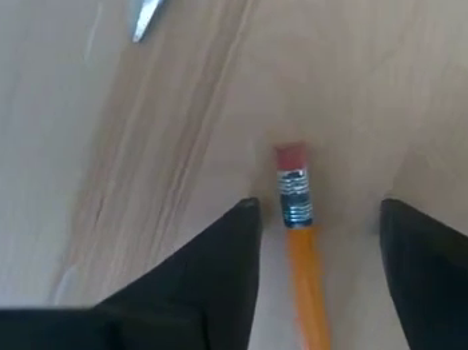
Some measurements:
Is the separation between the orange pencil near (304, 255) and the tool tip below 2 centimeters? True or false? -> True
